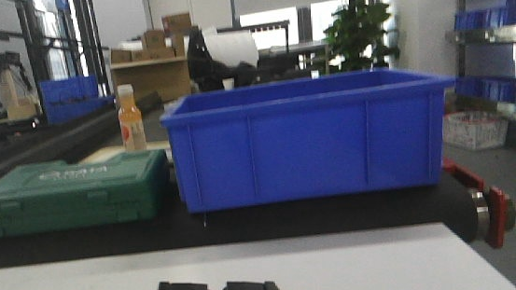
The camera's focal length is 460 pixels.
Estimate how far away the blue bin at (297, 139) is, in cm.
74.1
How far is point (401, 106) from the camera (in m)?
0.734
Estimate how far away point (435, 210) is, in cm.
74.0
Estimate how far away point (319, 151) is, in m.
0.763
